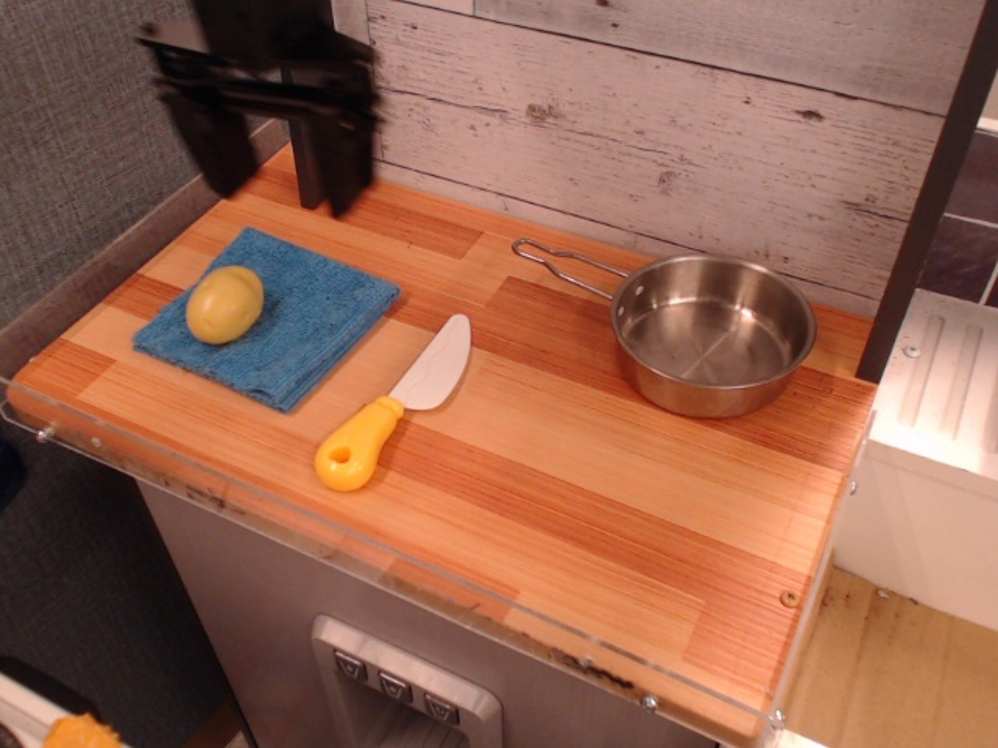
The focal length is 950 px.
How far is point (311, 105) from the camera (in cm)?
35.7
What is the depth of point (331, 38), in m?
0.35
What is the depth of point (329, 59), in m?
0.34
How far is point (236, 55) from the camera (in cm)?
34.6
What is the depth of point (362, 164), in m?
0.39
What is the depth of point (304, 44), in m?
0.35
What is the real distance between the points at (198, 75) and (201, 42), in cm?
2.0
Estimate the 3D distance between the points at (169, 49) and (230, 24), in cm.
3.8
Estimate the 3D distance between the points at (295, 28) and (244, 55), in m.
0.02
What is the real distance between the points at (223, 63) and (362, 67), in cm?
5.4
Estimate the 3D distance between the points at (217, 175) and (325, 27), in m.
0.08
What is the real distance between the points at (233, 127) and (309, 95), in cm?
5.3
